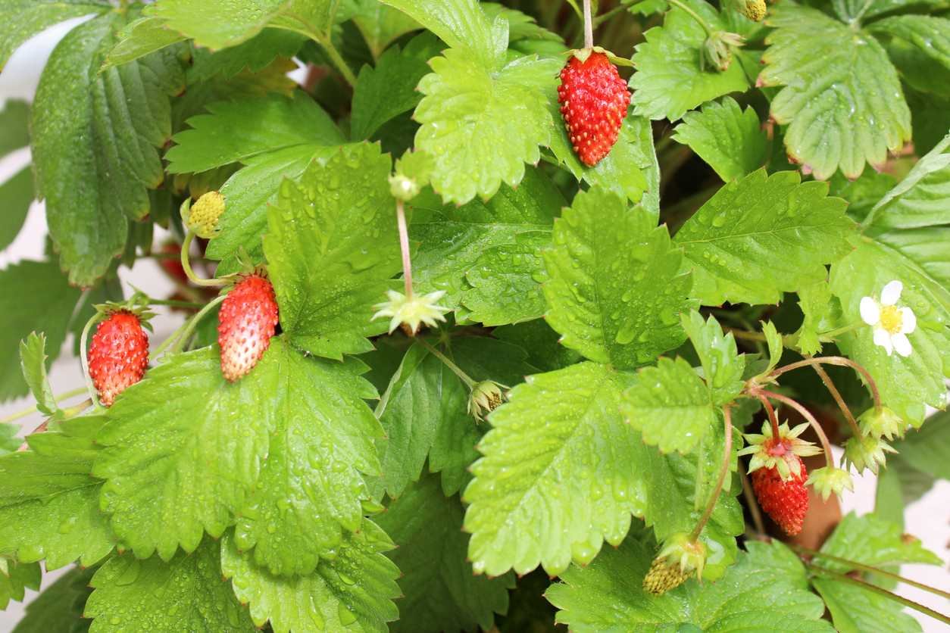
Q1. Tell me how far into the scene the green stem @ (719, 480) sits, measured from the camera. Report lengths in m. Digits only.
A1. 0.18

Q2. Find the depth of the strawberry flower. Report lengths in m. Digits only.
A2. 0.21

